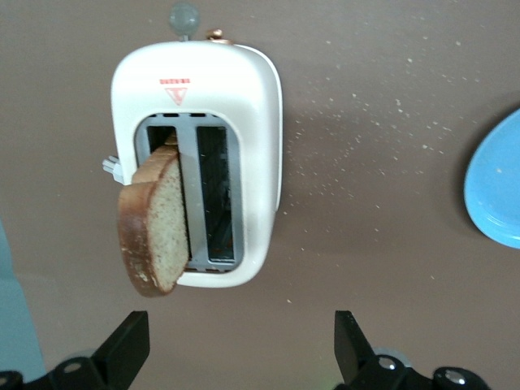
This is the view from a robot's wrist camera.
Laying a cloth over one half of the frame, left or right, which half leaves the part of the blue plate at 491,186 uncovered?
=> left
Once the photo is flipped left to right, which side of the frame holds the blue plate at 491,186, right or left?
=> left
